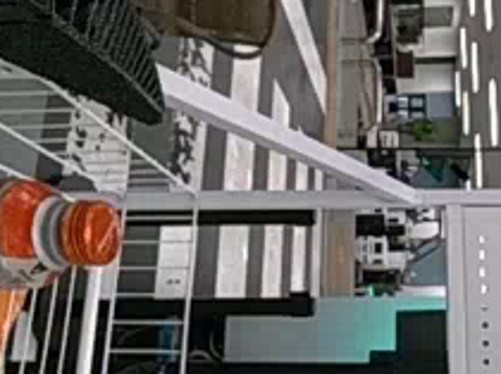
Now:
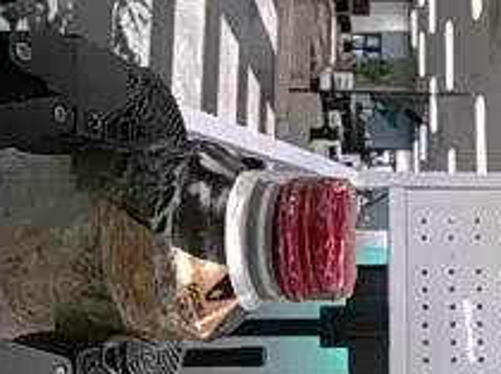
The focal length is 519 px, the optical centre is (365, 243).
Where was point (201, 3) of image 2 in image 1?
[257, 63]
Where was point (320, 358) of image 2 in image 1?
out of view
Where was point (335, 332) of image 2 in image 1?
out of view
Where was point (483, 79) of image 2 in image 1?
out of view
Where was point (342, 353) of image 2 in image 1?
out of view
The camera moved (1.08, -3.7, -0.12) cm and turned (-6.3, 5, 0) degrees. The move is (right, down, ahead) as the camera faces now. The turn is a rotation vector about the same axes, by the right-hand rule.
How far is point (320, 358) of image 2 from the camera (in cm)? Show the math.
In image 1: out of view, so can't triangulate
Estimated depth ≈ 212.3 cm
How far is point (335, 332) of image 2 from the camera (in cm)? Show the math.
In image 1: out of view, so can't triangulate
Estimated depth ≈ 137.1 cm
